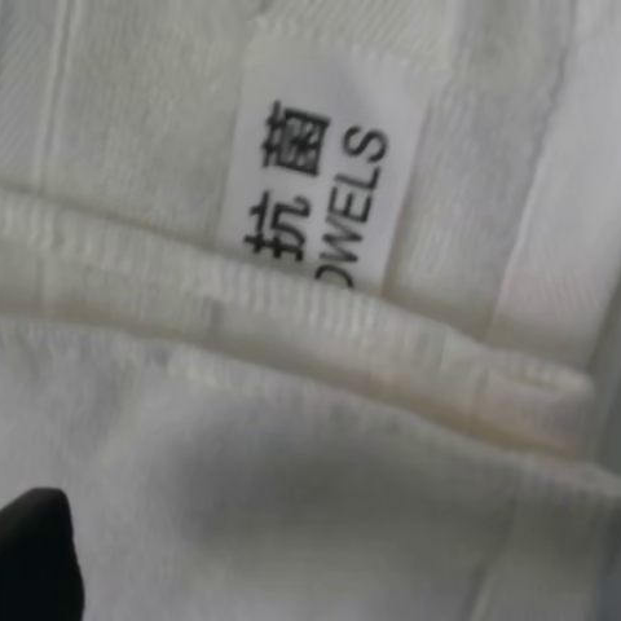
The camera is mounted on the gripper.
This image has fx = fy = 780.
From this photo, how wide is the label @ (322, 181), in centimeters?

2.9 cm

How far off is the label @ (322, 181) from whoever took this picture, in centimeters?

12.8 cm

